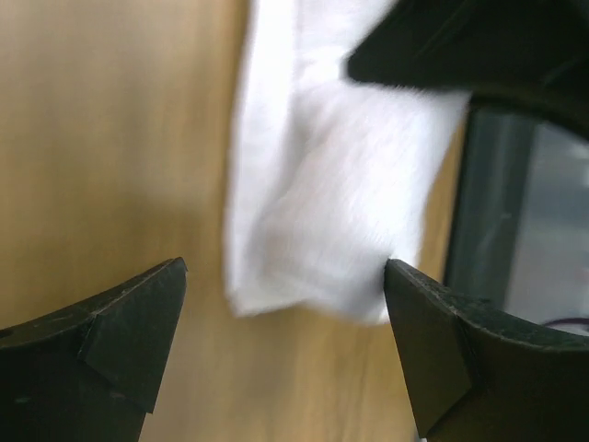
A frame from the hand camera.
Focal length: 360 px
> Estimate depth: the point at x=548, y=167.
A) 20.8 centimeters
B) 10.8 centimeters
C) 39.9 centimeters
C
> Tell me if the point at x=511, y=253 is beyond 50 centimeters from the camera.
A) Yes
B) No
B
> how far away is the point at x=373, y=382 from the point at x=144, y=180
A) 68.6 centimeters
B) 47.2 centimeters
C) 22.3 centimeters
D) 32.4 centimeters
C
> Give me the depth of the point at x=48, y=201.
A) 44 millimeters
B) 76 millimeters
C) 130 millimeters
C
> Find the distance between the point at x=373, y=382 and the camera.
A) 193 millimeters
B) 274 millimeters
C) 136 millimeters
B
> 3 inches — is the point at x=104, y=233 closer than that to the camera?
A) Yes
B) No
B
